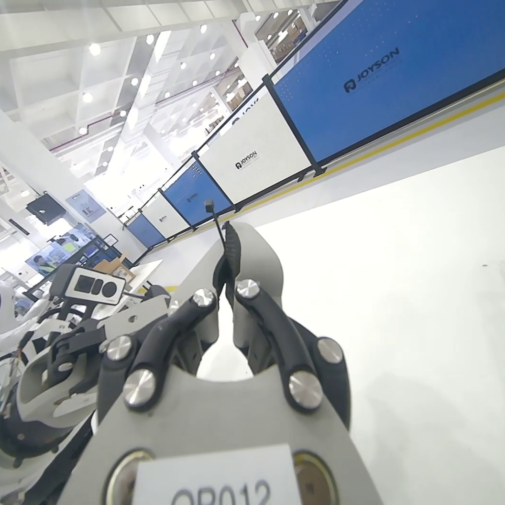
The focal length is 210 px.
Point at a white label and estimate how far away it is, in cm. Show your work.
Location: (259, 476)
Edge pixels: (137, 474), (294, 474)
Apparent size = 294 − 137 = 157 px
Actual size ≈ 3.3 cm
Distance from the camera = focal length × actual size ÷ apparent size = 210 × 3.3 ÷ 157 = 4.4 cm
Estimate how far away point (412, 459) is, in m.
0.15
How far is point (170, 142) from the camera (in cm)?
544.8
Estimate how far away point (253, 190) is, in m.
3.08
